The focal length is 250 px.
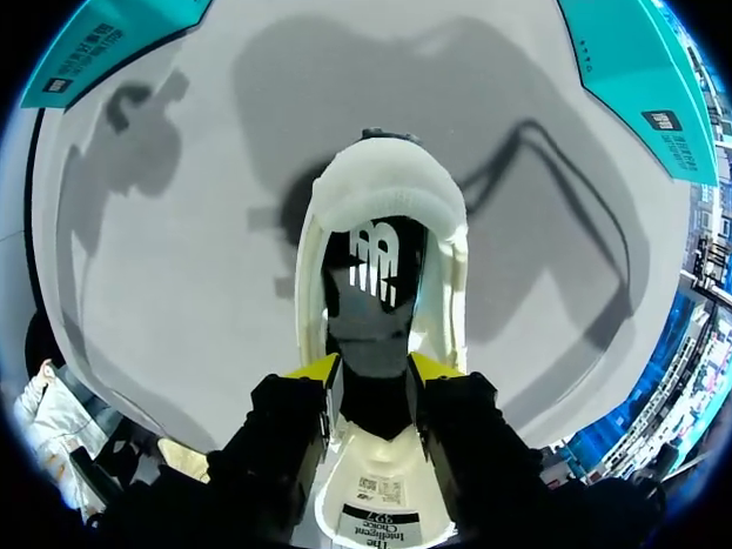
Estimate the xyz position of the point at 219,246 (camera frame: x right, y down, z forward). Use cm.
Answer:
(-12.2, -2.2, 18.0)

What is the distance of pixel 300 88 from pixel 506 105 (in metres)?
0.17

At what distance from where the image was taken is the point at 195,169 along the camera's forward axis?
15.8cm

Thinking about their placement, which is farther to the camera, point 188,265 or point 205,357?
point 205,357

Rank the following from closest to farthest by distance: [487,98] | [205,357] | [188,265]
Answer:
[487,98] → [188,265] → [205,357]

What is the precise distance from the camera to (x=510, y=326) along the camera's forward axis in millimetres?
215

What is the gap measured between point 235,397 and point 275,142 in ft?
0.86

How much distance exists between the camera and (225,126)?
14.9 centimetres

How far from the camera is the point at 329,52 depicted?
0.13 m

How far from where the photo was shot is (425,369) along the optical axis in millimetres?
97

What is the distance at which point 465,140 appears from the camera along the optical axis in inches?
6.32

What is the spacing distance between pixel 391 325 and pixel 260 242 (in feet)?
0.38

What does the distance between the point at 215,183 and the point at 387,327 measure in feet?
0.56

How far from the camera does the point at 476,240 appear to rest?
0.19 metres

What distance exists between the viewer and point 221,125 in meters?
0.15

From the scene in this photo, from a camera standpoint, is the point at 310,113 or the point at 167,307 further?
the point at 167,307

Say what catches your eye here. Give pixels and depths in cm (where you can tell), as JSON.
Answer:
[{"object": "white tongue", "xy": [385, 494]}, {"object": "dark insole", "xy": [369, 289], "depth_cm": 15.2}]

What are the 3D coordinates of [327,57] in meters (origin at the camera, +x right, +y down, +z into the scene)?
(-0.032, -0.166, 0.135)
